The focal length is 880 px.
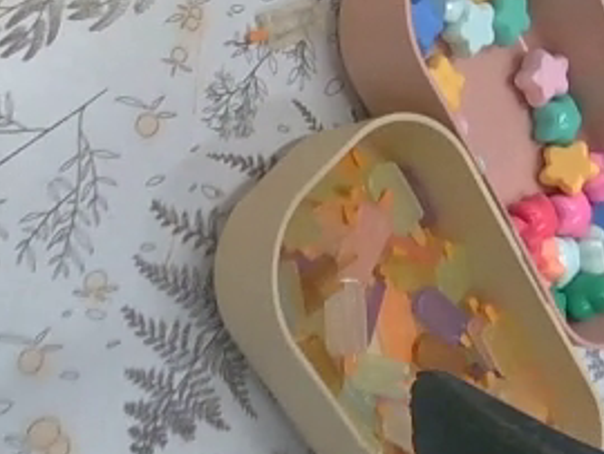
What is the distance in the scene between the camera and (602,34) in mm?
382

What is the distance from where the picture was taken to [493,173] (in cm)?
39.2

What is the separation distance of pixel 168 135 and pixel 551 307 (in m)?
0.162

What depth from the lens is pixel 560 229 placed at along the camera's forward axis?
1.325 ft

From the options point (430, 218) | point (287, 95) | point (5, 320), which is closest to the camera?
point (5, 320)

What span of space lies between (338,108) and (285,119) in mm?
26

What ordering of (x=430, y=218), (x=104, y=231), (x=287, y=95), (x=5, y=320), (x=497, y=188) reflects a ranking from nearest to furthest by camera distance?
(x=5, y=320) < (x=104, y=231) < (x=287, y=95) < (x=430, y=218) < (x=497, y=188)

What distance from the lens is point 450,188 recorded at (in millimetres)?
339

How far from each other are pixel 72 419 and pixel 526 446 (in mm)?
199

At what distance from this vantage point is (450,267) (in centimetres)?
35.6

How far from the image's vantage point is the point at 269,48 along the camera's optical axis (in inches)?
12.89

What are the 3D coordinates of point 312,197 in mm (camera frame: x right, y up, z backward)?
(3, 10, -308)

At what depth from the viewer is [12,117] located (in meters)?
0.266

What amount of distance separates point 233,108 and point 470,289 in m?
0.124

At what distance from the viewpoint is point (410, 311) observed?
353 mm

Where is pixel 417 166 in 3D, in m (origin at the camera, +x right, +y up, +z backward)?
(0.042, 0.022, -0.339)

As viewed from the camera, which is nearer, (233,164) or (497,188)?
(233,164)

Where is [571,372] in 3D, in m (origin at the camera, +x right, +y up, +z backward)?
(0.106, -0.059, -0.368)

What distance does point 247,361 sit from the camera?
0.319 metres

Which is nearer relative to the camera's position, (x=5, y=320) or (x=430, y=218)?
(x=5, y=320)

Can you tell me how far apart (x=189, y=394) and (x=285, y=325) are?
5.3cm

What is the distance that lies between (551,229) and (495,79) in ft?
0.223

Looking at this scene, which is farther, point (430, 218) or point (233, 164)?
point (430, 218)
